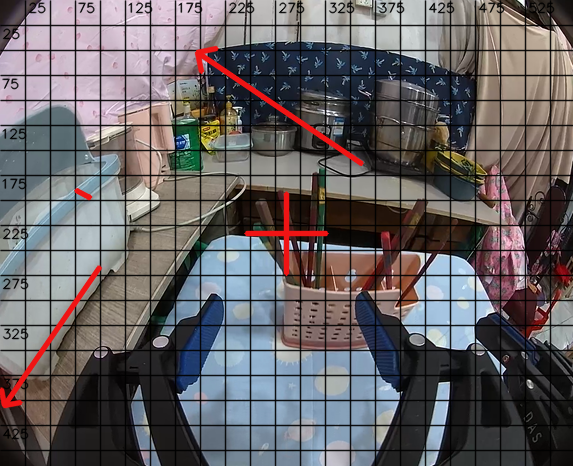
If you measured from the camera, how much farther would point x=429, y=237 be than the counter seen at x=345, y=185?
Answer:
Looks like 13.4 cm.
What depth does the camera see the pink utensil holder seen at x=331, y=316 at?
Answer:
Approximately 26.1 cm.
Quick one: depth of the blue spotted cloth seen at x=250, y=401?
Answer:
Roughly 24.6 cm.
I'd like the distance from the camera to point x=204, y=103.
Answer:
Close to 101.3 cm.
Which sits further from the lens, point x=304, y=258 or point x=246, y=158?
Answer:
Point x=246, y=158 is farther.
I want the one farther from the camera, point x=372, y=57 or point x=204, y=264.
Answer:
Point x=372, y=57 is deeper.
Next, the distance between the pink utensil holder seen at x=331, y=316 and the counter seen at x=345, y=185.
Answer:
Close to 51.8 cm.
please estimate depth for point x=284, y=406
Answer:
Its depth is about 24.2 cm.
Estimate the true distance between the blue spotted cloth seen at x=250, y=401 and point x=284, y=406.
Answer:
Roughly 4.7 cm in a straight line.
